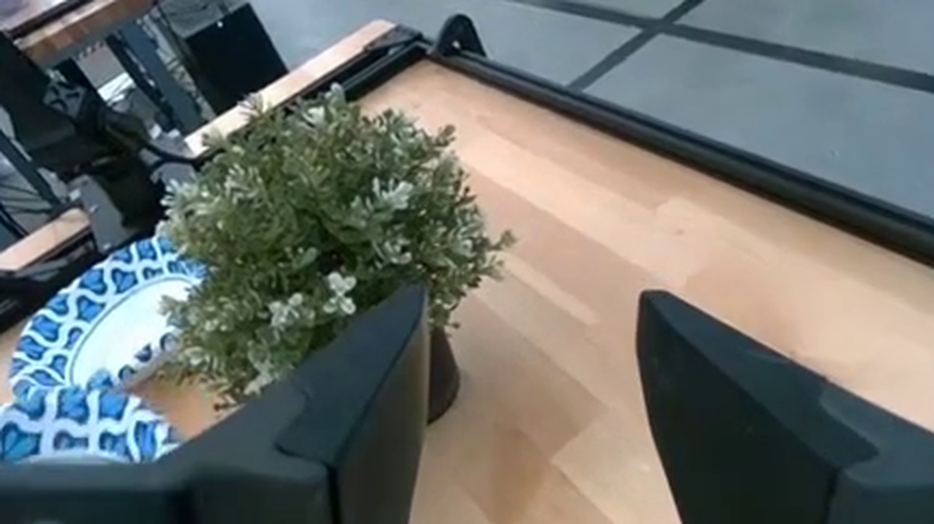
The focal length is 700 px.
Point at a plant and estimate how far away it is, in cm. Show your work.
Position in the image: (328, 238)
Opposite edges: (170, 242), (502, 262)
Span in the image = √((502 − 170)² + (262 − 242)²) = 333 px
Actual span ≈ 16.7 cm
Distance from the camera = focal length × actual span ÷ span in the image = 700 × 16.7 ÷ 333 = 35.1 cm
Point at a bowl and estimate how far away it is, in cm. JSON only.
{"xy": [113, 324], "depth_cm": 64.3}
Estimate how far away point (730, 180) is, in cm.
52.3
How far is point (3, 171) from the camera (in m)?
2.178
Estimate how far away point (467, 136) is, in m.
0.701
